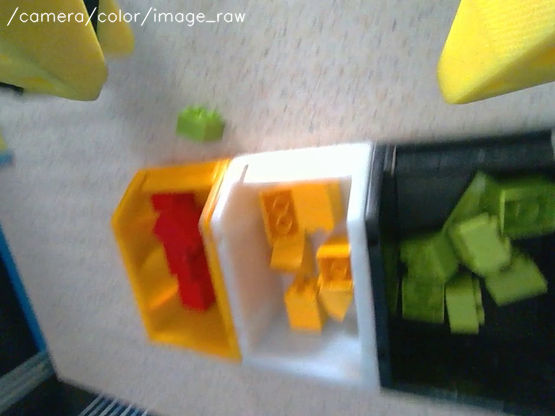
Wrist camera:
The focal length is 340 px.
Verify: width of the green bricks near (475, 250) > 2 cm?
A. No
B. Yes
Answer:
B
